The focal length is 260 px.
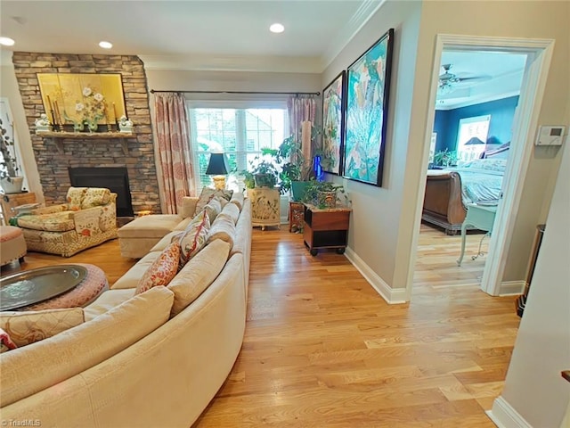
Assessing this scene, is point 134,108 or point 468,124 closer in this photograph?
point 134,108

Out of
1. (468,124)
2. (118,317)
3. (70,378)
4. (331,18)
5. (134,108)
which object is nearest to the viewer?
(70,378)

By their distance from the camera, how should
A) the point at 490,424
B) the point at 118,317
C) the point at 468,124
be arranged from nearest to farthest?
the point at 118,317 < the point at 490,424 < the point at 468,124

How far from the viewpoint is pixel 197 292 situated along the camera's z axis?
4.08 feet

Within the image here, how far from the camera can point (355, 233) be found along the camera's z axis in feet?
10.2

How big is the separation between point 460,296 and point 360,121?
2.00 meters

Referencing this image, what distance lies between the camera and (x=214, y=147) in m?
4.61

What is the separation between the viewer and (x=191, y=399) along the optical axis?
117 cm

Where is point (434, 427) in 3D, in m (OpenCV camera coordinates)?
(0.74, 1.06, 1.27)

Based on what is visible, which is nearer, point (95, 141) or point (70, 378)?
point (70, 378)

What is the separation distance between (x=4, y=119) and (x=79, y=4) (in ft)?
9.88

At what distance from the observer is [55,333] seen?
95cm

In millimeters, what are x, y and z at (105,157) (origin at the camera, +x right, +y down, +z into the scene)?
(-3105, -978, 4414)

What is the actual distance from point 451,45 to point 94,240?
459 cm

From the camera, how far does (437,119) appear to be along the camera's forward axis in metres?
7.67

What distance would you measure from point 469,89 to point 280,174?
534 cm

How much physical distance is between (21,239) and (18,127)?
244cm

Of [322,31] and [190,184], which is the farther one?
[190,184]

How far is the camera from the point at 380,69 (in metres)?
2.28

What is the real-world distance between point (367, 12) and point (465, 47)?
1109mm

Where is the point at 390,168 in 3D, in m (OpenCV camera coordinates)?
(0.94, -0.40, 2.27)

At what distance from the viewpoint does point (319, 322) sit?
2057 mm

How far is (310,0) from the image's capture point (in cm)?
251
